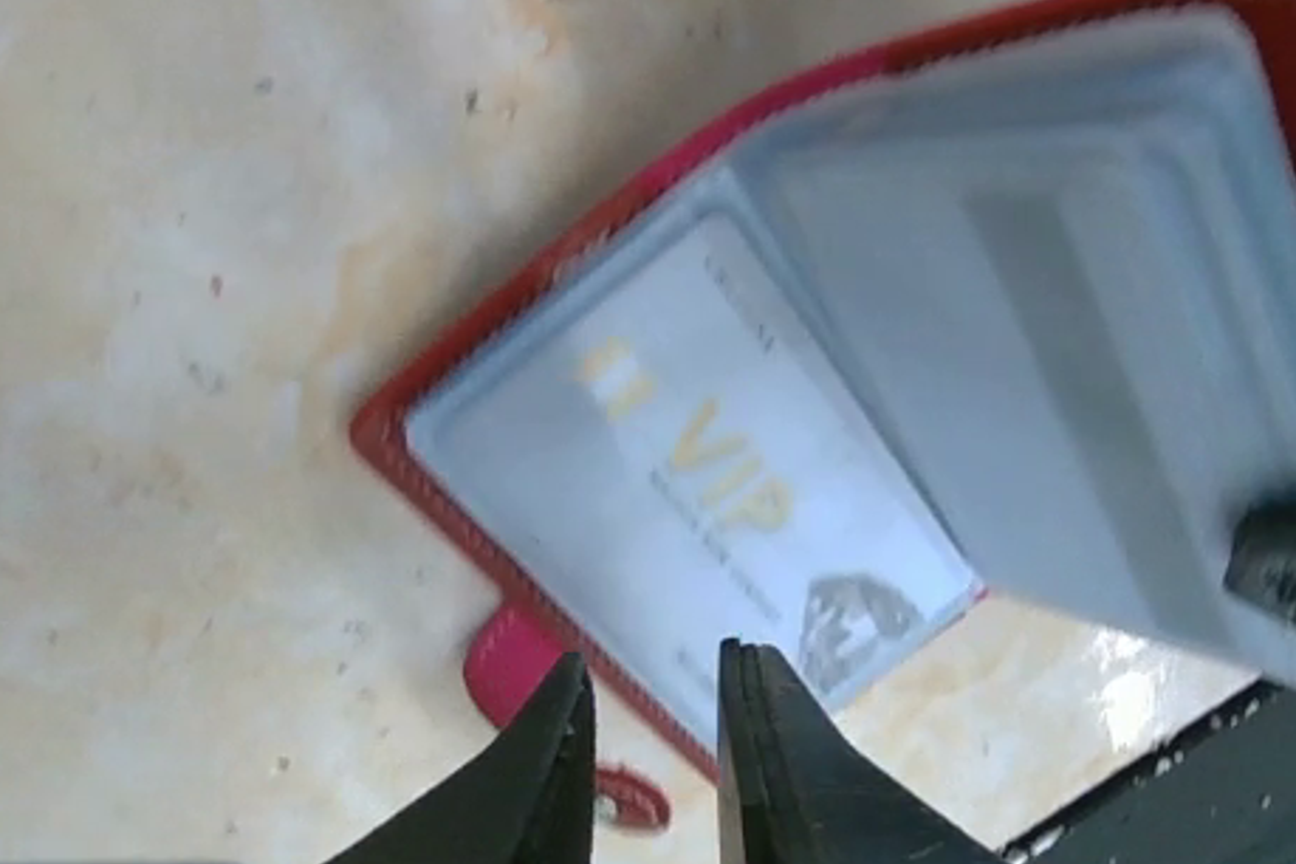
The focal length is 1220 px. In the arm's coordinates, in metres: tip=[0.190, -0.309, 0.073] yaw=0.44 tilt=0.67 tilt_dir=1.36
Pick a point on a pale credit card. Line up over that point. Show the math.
Pale credit card: at (648, 439)
Going straight down, the gripper lands at: (523, 531)
Error right in the picture ≈ 0.020 m
Error up in the picture ≈ 0.015 m
Picture right, in the arm's axes = (cos(yaw), sin(yaw)) = (cos(0.44), sin(0.44)) = (0.905, 0.426)
Picture up, in the arm's axes = (-sin(yaw), cos(yaw)) = (-0.426, 0.905)
Move = error right × picture right + error up × picture up = 0.020 × (0.905, 0.426) + 0.015 × (-0.426, 0.905) = (0.012, 0.022) m
Target = tip + move = (0.190, -0.309) + (0.012, 0.022) = (0.202, -0.287) m
Length of the move = √(0.012² + 0.022²) = 0.025 m
Lined up already (within 0.02 m)? 0.025 ≥ 0.02, so no
